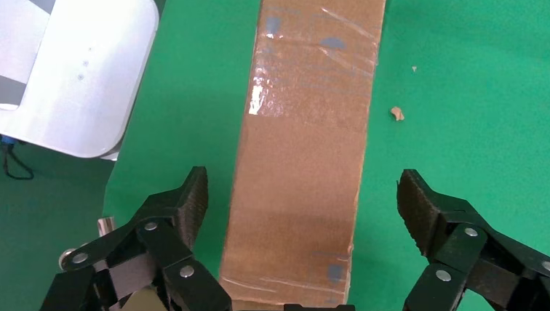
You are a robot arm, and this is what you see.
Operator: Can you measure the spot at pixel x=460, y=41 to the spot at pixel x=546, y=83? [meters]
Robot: 0.127 m
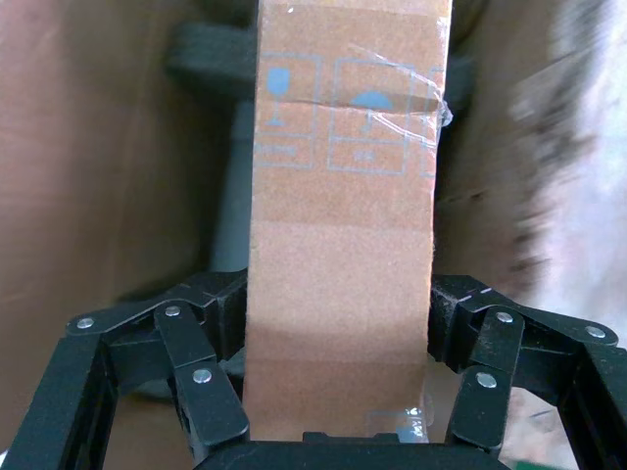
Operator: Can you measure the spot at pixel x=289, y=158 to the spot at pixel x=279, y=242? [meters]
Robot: 0.023 m
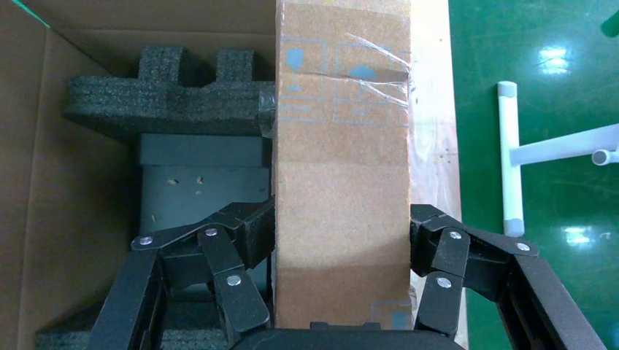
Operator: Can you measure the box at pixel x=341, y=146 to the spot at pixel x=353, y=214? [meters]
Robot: 0.026 m
